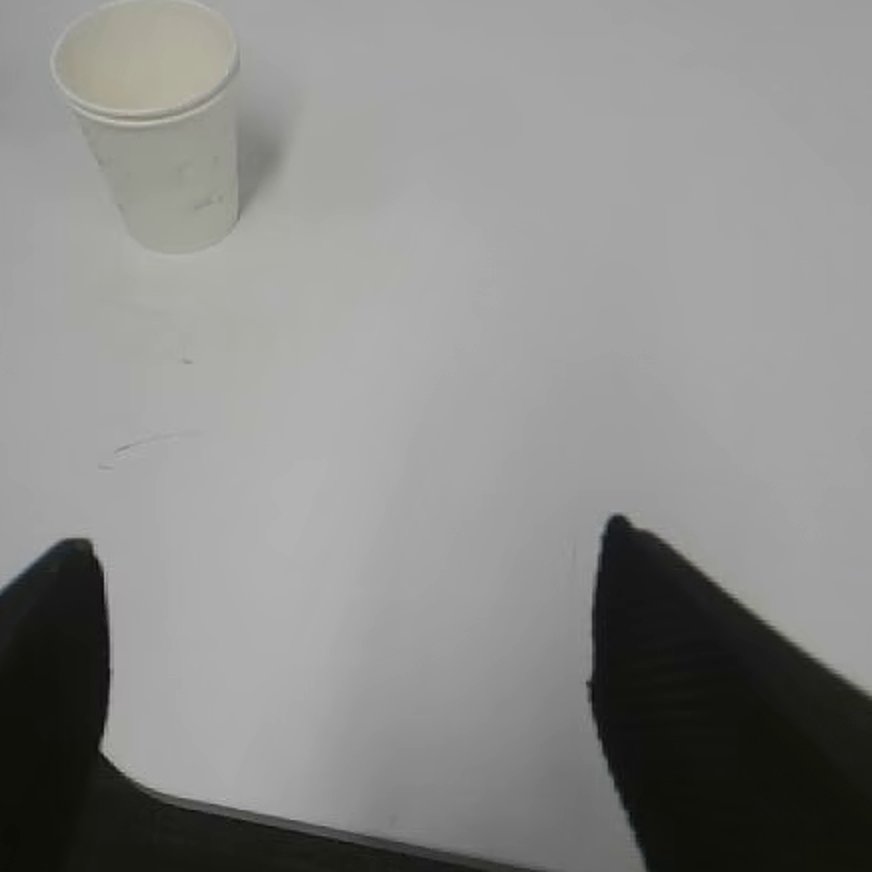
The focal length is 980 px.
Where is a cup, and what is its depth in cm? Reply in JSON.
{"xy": [159, 123], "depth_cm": 36.5}
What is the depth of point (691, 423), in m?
0.397
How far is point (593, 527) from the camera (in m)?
0.370
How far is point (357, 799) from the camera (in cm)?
31.7
